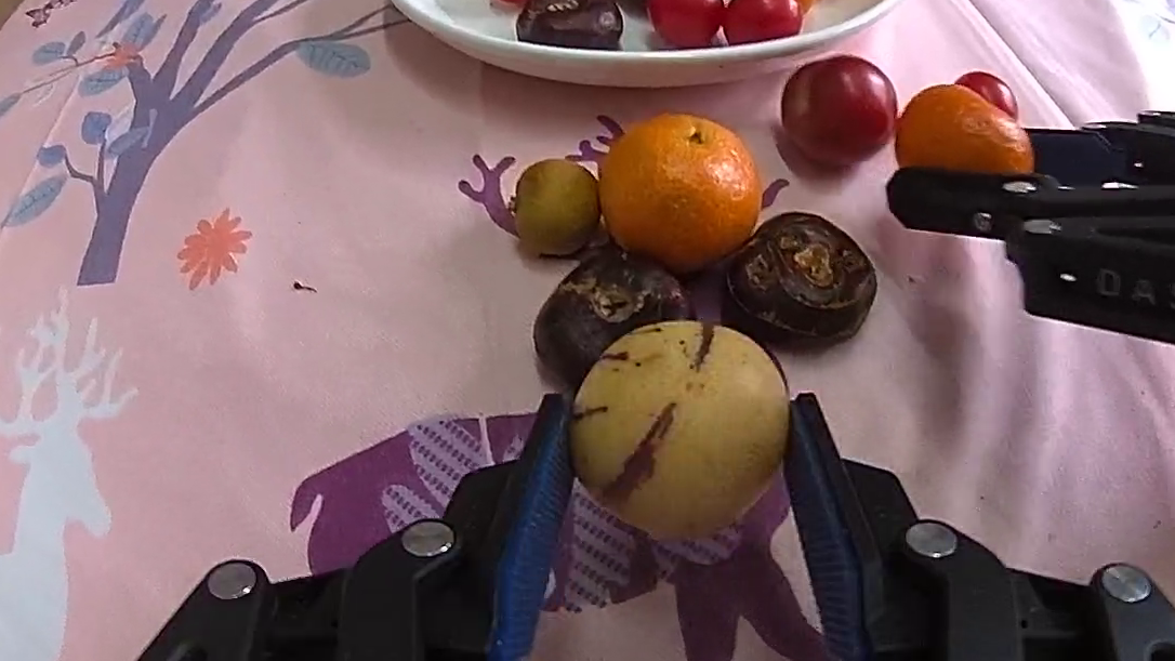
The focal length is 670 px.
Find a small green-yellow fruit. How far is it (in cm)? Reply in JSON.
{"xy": [557, 207], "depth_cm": 19.0}
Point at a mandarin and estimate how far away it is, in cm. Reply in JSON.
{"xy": [682, 190], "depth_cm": 17.5}
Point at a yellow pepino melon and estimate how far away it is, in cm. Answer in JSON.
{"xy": [682, 432], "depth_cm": 10.3}
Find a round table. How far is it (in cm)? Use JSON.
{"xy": [254, 405], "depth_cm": 16.7}
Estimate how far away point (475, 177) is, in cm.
22.2
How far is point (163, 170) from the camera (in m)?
0.22
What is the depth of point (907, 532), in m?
0.07
